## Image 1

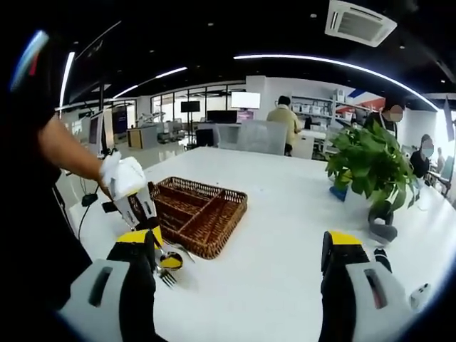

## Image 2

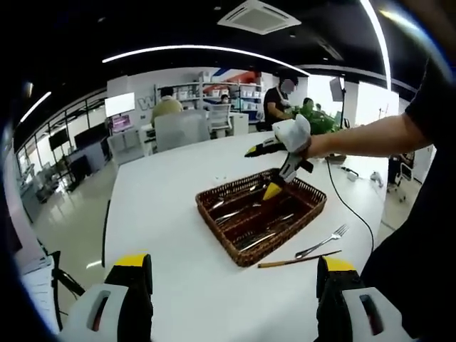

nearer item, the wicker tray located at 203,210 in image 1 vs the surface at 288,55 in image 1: the wicker tray located at 203,210 in image 1
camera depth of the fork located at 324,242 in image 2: 33.6 centimetres
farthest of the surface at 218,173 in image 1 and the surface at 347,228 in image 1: the surface at 218,173 in image 1
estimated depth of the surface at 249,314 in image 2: 20.4 centimetres
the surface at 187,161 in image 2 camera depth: 78.4 centimetres
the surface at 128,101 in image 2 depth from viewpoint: 188.9 centimetres
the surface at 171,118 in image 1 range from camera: 578.8 centimetres
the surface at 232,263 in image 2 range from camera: 30.7 centimetres
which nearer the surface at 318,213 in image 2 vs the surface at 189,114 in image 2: the surface at 318,213 in image 2
